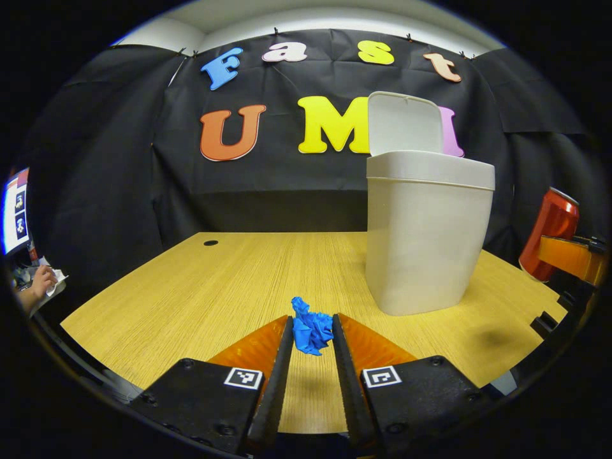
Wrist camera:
Checking: how far is the garbage bin at <428, 239> from my camera right now? -> 0.237 m
Can you measure the crumpled paper at <311, 332> to the spot at pixel <213, 271>? -> 0.392 m
which one is more distant the spot at pixel <421, 189> or the crumpled paper at <311, 332> -> the spot at pixel <421, 189>
Estimate the distance between the camera and the spot at pixel <180, 305>. -> 0.302 m
Let me know the depth of the spot at pixel <213, 271>. -> 0.443 m
Compute the norm of the vector from the spot at pixel <377, 260> to the garbage bin at <428, 239>. -> 0.109 m
